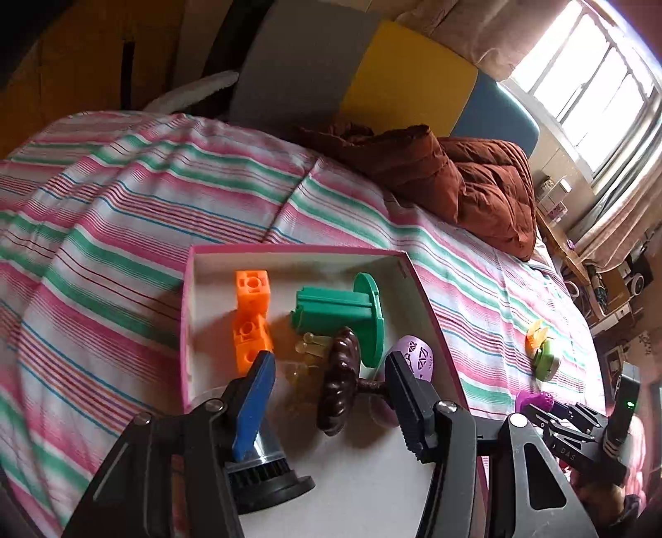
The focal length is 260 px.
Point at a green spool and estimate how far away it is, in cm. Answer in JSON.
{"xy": [339, 311], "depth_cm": 16.5}
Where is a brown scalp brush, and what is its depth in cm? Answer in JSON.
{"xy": [339, 385], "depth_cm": 11.6}
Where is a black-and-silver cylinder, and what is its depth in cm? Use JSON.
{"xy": [265, 468], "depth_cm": 9.1}
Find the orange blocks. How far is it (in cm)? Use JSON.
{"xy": [250, 315], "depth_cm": 15.5}
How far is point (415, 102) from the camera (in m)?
0.63
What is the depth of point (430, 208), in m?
0.34
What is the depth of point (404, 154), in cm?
29.2
